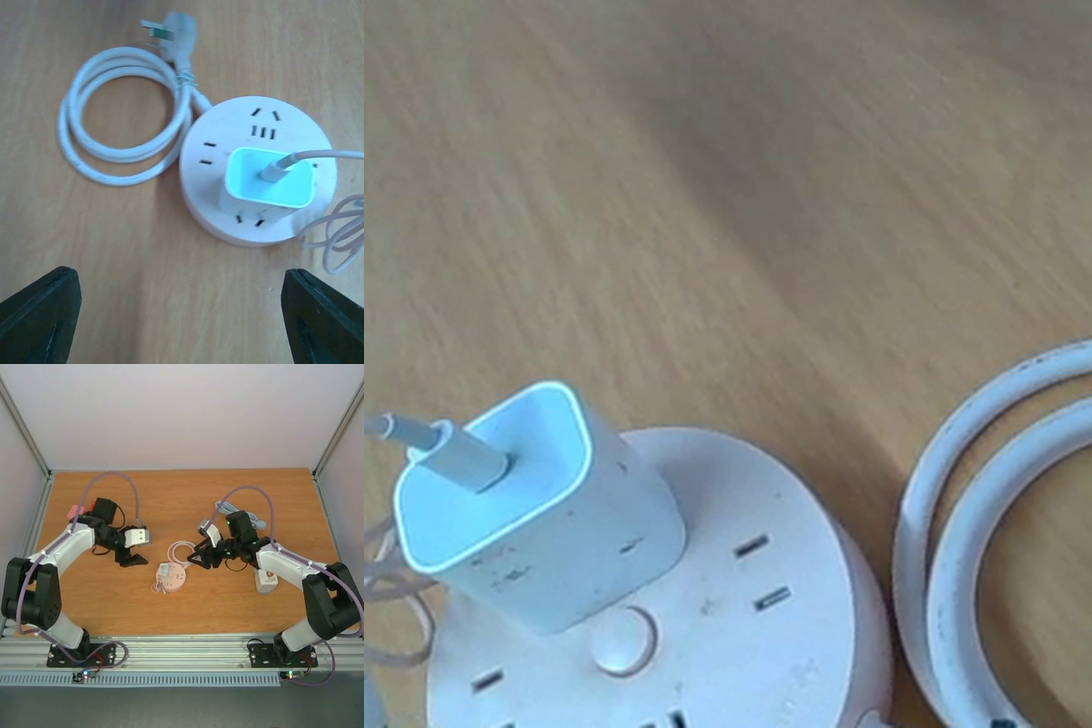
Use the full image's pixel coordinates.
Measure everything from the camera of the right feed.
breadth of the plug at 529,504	46 millimetres
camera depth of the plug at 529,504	180 millimetres
